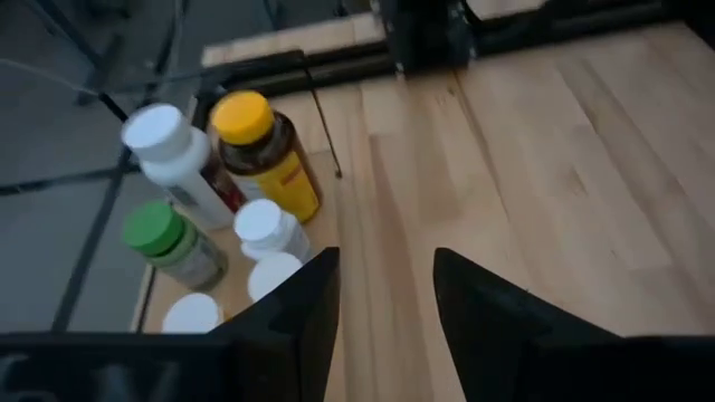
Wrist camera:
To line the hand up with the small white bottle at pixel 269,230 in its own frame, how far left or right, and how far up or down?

0.082 m left / 0.061 m down

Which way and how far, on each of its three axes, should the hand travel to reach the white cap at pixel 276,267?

0.076 m left / 0.087 m down / 0.151 m forward

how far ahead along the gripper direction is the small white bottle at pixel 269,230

roughly 0.163 m

